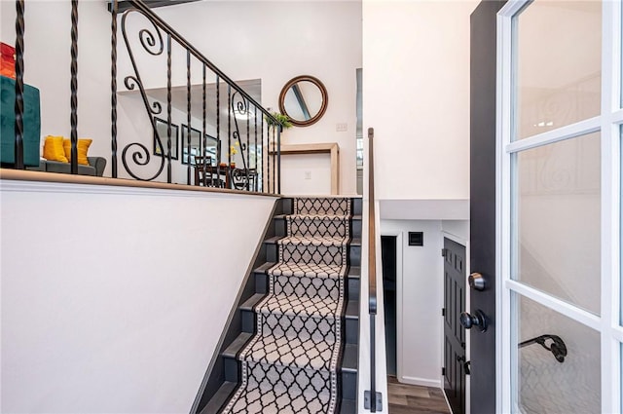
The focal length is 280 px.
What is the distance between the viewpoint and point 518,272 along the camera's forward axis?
35.9 inches

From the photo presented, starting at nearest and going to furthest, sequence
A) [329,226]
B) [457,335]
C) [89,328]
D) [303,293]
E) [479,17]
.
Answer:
[89,328] < [479,17] < [303,293] < [329,226] < [457,335]

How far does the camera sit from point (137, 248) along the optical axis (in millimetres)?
1073

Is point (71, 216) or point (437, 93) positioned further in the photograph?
point (437, 93)

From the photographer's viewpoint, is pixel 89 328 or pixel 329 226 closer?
pixel 89 328

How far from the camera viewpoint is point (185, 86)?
482 centimetres

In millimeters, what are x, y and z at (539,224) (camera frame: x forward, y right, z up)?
(872, 701, -54)

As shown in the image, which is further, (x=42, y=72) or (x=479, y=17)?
(x=42, y=72)

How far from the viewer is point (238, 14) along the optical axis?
4754 mm

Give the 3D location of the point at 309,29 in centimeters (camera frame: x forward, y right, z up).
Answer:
(456, -4, 285)

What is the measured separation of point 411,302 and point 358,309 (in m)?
2.39

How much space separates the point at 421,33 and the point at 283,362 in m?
2.50

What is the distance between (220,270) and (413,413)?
311 cm

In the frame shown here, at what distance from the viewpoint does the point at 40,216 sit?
0.74m

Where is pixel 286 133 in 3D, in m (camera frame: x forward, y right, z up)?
(4.70, -0.41, 1.21)

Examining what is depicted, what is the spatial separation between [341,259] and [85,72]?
16.5 feet

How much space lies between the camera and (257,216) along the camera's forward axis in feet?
7.26

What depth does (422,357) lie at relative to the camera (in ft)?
12.3

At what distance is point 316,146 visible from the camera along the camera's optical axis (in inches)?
177

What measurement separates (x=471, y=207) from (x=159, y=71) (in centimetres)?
566

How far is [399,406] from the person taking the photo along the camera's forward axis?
11.2 ft

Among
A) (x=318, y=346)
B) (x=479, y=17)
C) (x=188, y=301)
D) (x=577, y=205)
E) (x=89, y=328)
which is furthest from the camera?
(x=318, y=346)

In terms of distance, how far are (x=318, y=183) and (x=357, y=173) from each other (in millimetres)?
644
